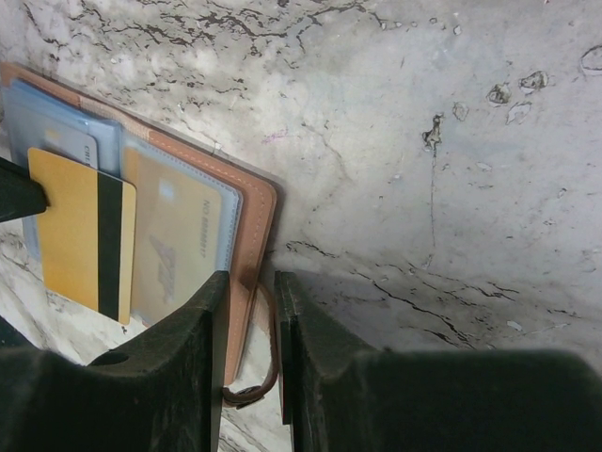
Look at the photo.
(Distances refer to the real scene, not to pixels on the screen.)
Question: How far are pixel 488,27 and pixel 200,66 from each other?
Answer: The distance is about 88 mm.

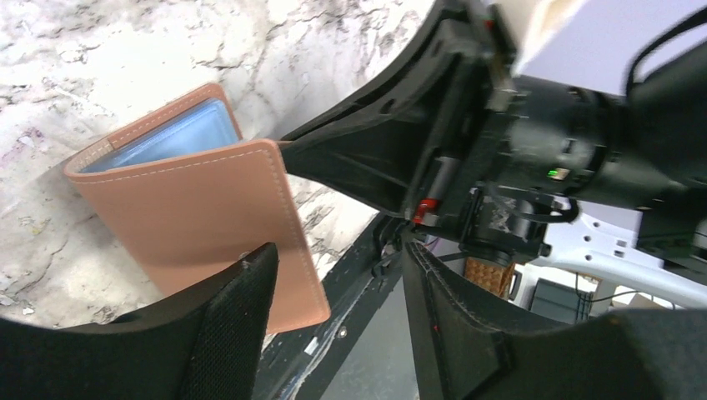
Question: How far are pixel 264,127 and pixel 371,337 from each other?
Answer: The distance is about 313 mm.

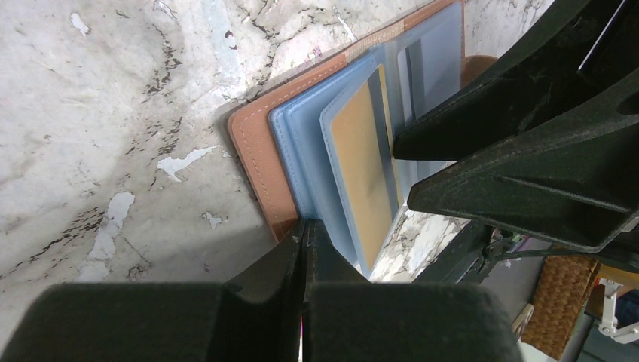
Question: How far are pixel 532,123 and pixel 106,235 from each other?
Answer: The distance is about 187 mm.

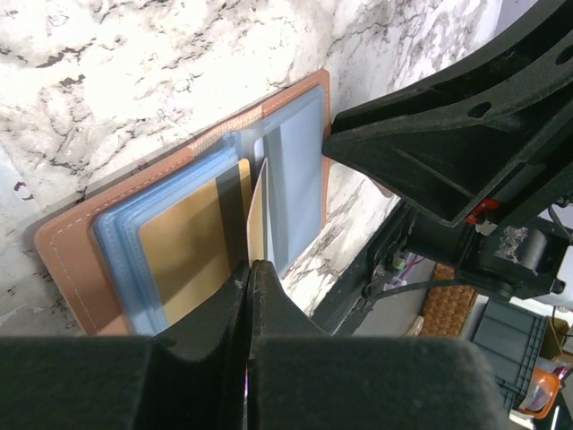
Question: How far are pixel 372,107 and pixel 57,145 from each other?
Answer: The distance is about 157 mm.

